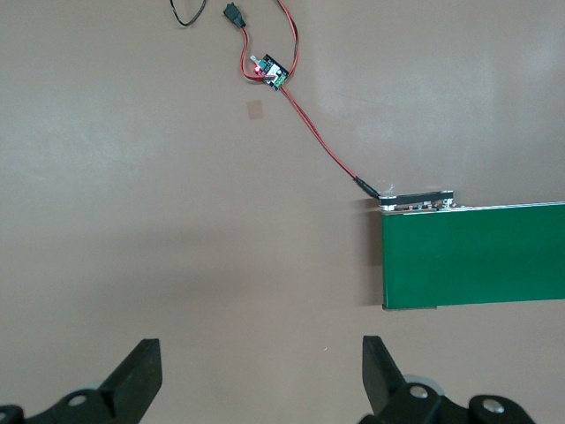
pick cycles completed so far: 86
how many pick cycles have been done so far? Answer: 86 pick cycles have been completed so far.
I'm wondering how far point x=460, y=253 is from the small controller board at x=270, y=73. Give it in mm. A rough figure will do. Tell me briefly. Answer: Just about 405 millimeters.
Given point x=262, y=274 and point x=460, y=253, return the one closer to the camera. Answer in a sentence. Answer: Point x=460, y=253 is closer to the camera.
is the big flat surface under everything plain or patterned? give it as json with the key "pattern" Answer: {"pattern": "plain"}
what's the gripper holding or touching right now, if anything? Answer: nothing, it's empty
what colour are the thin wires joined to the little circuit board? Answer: the wires are mostly red.
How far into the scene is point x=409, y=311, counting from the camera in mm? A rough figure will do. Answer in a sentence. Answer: It's 605 millimeters away.
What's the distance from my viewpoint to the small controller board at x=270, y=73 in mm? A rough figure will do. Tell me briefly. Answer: About 545 millimeters from the camera.
